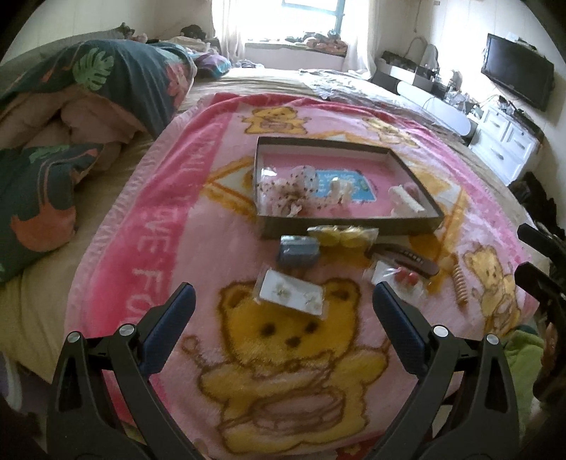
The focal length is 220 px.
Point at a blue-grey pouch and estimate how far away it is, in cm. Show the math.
Location: (296, 250)
Opposite edges: (278, 252), (319, 252)
Size in the image = 319 - 278 = 41 px
Real size ≈ 4.4 cm
Distance from the camera = focal length * real size / size in the image = 220 * 4.4 / 41 = 23.6 cm
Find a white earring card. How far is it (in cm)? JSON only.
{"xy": [292, 296], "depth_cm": 20.6}
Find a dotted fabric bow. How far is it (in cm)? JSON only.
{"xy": [289, 191], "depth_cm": 30.4}
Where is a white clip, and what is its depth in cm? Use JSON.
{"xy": [406, 203], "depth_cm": 29.7}
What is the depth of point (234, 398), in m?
0.15
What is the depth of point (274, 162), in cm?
40.2
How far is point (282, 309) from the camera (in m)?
0.21
